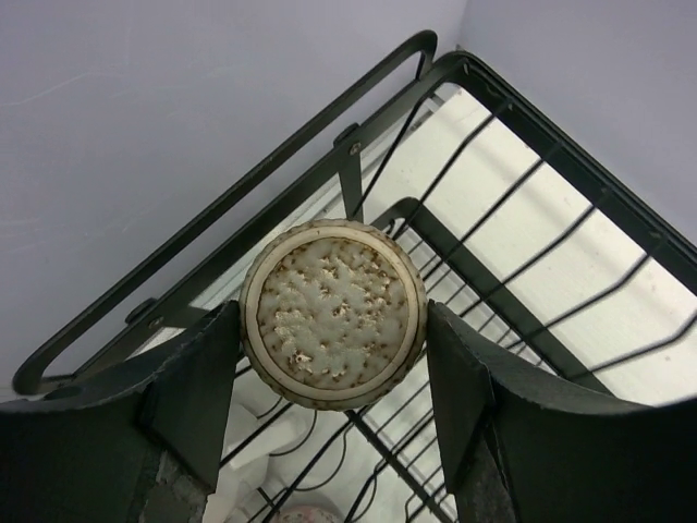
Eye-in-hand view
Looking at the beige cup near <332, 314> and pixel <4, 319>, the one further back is pixel <4, 319>.
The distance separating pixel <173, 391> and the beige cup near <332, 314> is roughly 63 mm.
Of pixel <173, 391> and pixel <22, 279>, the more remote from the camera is pixel <22, 279>.
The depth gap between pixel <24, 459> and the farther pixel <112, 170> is 174 mm.
